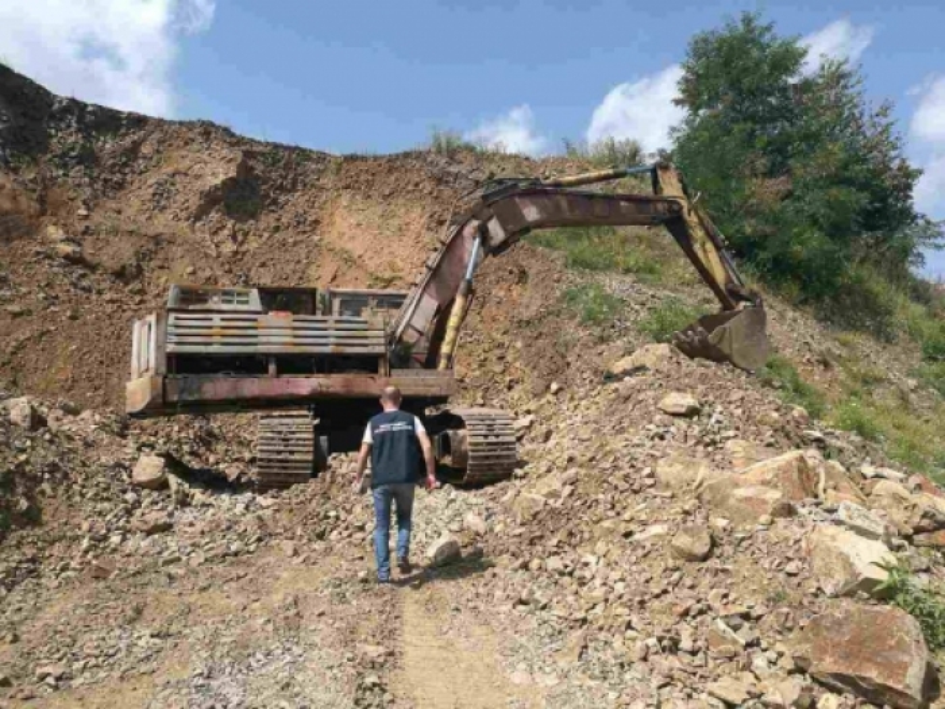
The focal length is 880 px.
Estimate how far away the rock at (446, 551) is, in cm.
647.7
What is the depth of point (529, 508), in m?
7.109
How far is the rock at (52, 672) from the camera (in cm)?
479.7
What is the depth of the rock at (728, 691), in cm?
449.6
